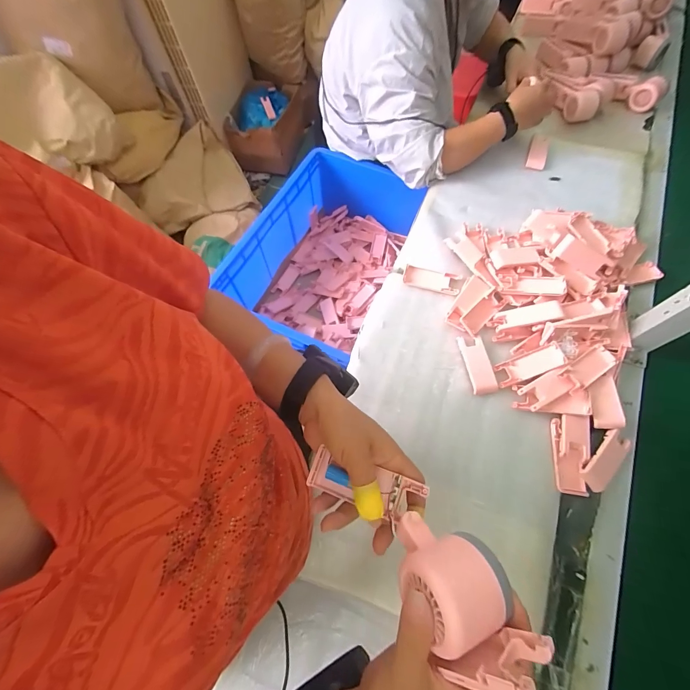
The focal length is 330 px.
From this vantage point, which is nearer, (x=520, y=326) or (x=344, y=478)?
(x=344, y=478)

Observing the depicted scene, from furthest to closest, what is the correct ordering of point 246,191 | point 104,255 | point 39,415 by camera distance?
1. point 246,191
2. point 104,255
3. point 39,415

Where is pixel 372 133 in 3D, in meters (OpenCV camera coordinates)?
(0.060, -0.461, 0.730)

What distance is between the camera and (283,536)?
0.312 metres

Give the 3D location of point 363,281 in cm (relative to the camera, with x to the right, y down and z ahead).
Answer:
(5.1, -17.8, 93.3)

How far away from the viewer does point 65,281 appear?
0.169 meters

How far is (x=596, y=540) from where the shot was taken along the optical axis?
46.3cm

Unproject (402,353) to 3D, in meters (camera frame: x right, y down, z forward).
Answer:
(0.099, 0.014, 0.577)

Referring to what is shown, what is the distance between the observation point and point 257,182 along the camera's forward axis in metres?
1.676

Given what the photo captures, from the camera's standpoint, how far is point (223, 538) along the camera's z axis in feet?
0.777

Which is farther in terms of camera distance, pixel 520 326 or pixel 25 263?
pixel 520 326

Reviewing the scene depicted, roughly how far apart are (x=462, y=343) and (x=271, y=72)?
1.764 metres

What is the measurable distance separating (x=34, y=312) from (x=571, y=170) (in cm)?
94.4

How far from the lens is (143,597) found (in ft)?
0.624

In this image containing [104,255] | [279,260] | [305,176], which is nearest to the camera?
[104,255]

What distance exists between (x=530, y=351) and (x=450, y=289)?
0.563ft

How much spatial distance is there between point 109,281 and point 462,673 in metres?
0.309

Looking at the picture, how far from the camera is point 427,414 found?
53.7 centimetres

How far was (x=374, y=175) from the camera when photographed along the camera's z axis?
2.913ft

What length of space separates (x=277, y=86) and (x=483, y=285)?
167.3cm

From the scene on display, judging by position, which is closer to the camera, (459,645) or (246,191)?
(459,645)

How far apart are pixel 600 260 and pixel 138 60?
157.2 centimetres

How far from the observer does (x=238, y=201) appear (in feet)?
4.860
